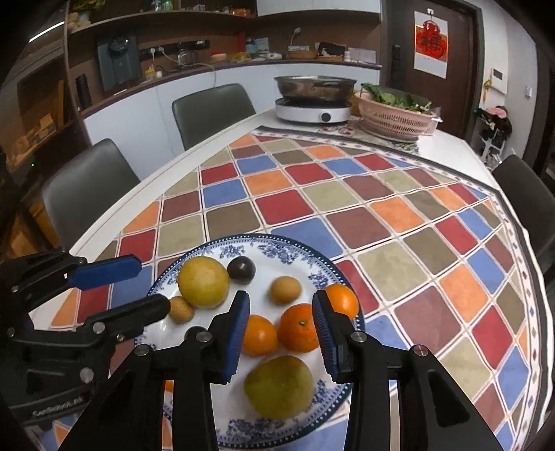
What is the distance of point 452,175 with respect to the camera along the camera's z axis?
1.219ft

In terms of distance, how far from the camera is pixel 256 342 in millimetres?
149

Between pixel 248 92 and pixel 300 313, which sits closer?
pixel 300 313

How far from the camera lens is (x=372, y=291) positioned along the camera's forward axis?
20.0cm

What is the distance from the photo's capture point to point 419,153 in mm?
443

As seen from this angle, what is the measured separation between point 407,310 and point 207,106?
2.808 feet

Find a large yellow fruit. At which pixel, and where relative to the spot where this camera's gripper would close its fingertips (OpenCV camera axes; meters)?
(203, 286), offset (-0.067, 0.004, 0.042)

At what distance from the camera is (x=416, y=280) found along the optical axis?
7.99 inches

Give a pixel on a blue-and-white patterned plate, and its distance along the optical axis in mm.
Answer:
(278, 242), 237 mm

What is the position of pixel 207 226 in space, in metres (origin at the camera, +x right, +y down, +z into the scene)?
(-0.101, -0.018, 0.282)

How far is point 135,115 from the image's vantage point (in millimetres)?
668

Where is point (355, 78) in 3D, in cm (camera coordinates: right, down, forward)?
(57.1, -123.8, 123.4)

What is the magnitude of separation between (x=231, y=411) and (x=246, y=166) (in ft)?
1.27

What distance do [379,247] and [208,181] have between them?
1.000 feet

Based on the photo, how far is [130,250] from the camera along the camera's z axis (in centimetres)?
25.9

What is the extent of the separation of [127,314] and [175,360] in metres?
0.05

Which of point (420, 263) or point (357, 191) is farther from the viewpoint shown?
point (357, 191)

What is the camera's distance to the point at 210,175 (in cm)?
38.3

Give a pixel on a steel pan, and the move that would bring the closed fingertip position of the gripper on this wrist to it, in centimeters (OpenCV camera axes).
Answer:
[314, 88], offset (8.9, -43.9, 33.6)
